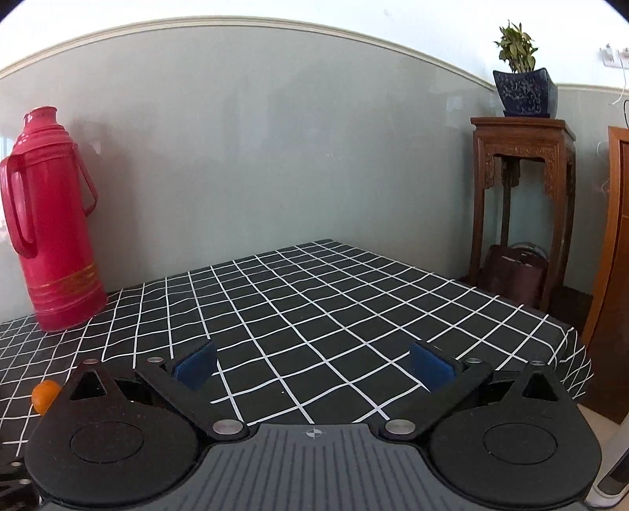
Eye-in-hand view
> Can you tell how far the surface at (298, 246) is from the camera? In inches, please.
25
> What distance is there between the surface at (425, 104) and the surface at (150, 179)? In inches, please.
31
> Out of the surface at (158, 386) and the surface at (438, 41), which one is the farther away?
surface at (438, 41)
